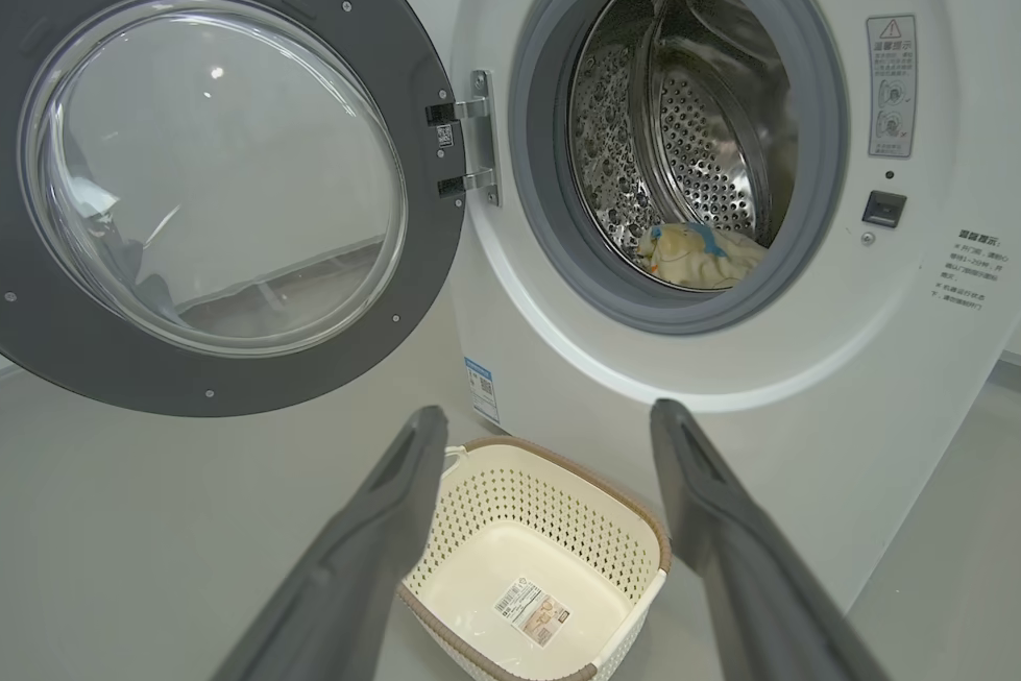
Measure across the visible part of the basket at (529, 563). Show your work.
Real size ≈ 23.9 cm
Opposite edges: (465, 669), (586, 472)
Size in the image = √((586 - 465)² + (669 - 472)²) = 231 px
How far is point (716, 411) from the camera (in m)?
0.49
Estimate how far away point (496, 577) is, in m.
0.65
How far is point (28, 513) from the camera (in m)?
0.77
